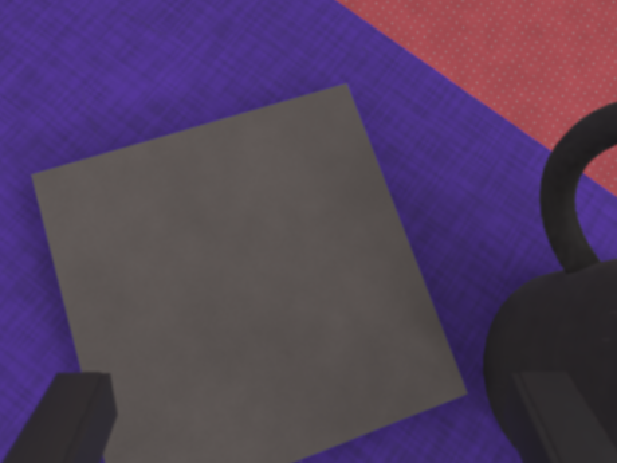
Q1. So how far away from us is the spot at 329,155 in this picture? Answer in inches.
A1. Around 7.6 in

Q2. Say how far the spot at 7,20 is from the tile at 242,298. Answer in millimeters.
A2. Around 125 mm

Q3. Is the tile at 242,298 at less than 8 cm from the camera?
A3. No

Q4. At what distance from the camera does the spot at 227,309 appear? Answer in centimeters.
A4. Around 18.2 cm

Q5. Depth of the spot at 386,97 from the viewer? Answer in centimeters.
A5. Around 20.8 cm

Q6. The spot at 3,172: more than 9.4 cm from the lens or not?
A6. Yes

